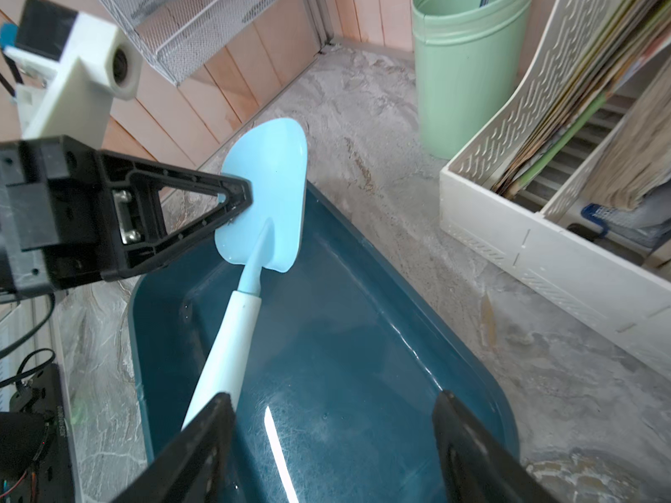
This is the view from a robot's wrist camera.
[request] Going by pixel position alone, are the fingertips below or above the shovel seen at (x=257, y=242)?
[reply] below
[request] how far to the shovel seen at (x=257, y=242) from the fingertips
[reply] 11.4 centimeters
